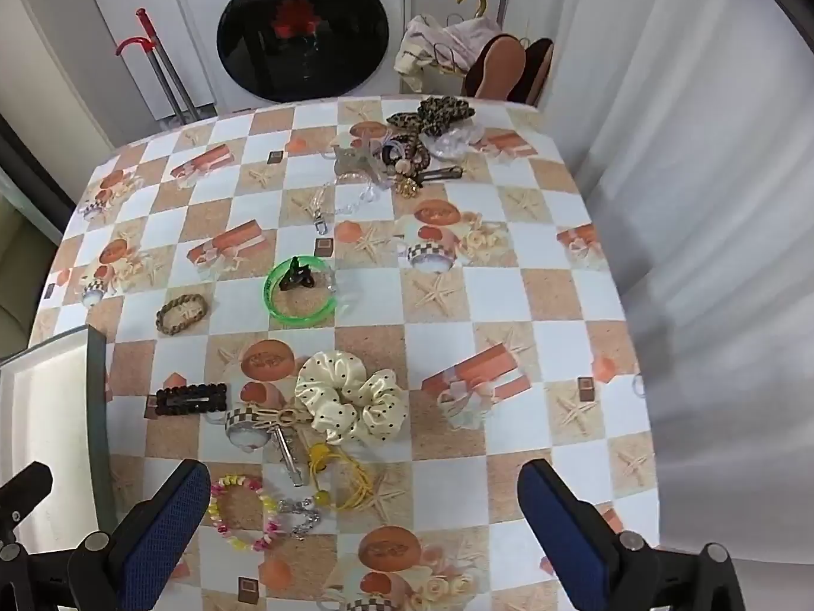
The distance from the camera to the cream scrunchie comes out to 31.8 cm.
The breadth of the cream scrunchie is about 8.9 cm.
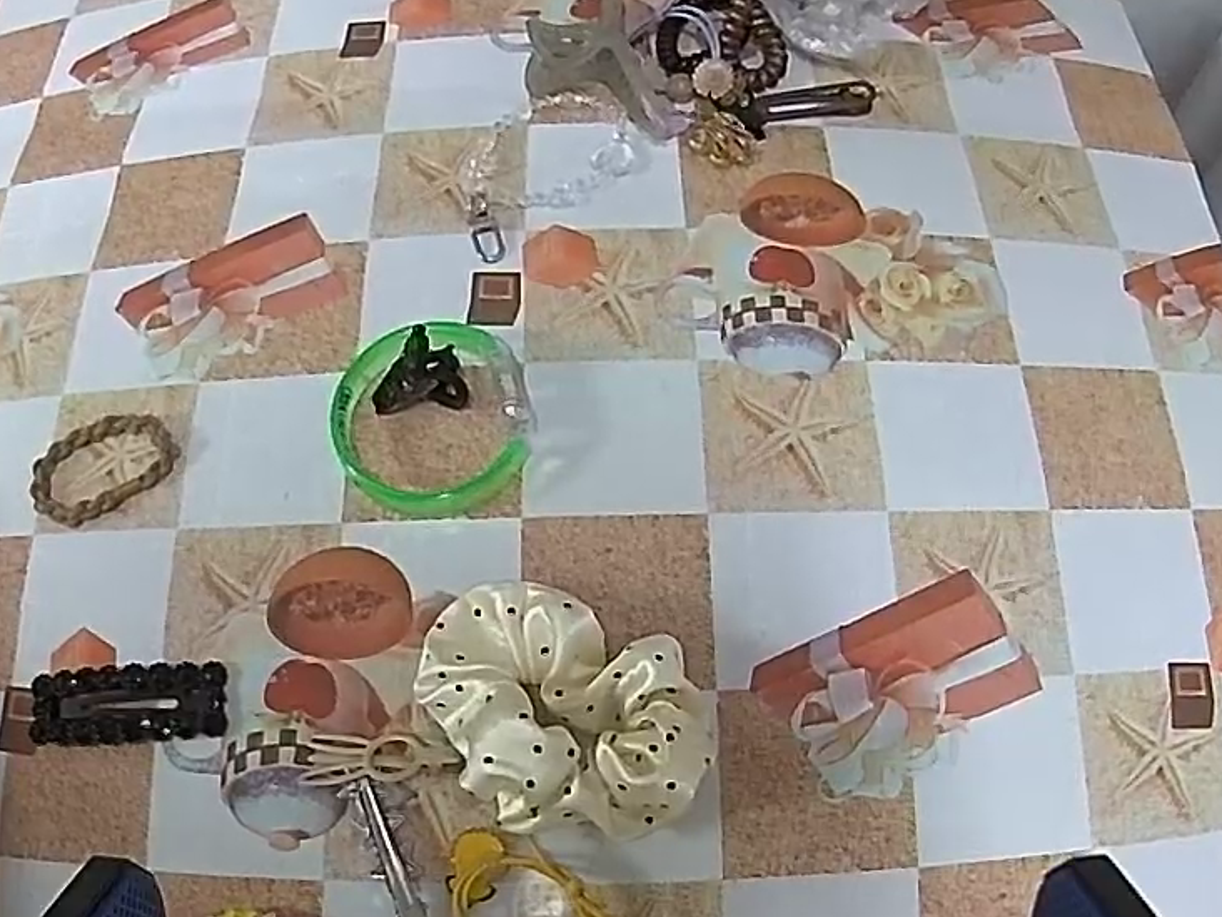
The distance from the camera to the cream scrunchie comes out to 33.1 cm.
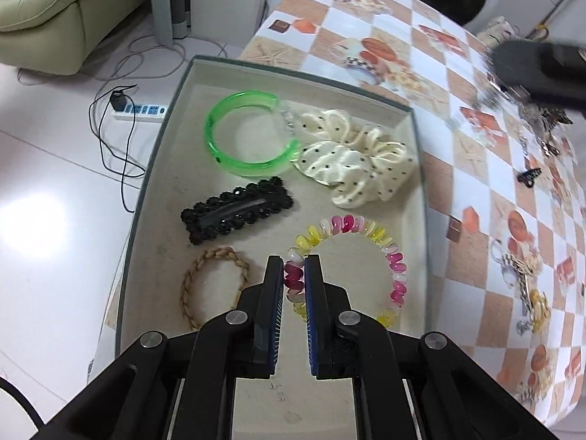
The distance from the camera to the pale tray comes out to 15.4 cm.
